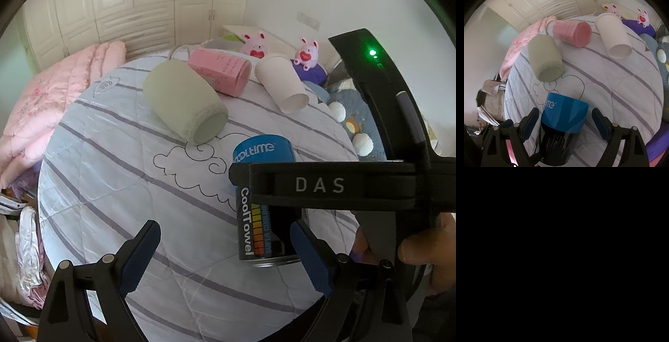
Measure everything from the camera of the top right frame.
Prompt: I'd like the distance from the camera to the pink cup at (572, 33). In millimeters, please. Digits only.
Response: 132

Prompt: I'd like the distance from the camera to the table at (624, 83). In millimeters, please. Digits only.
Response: 111

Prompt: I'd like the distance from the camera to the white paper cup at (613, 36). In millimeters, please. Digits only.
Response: 94

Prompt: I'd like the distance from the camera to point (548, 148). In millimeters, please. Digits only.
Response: 75

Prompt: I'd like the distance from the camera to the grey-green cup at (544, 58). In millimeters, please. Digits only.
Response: 134

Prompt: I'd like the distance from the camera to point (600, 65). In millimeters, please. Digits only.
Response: 141

